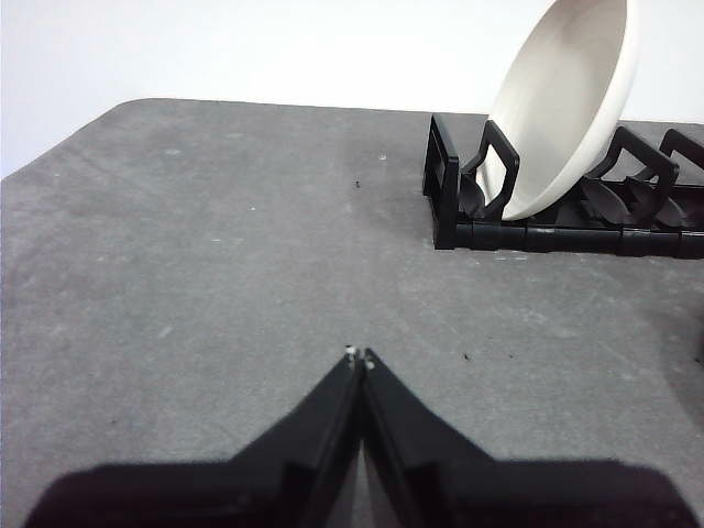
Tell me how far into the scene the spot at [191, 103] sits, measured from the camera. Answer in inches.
28.2 in.
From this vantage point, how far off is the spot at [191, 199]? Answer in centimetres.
46.6 cm.
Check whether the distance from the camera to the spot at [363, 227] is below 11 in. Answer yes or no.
No.
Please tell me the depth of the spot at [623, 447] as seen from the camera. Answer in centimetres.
25.6 cm.
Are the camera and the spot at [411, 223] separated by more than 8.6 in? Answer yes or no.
Yes.
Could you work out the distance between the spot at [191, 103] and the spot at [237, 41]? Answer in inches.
4.3 in.
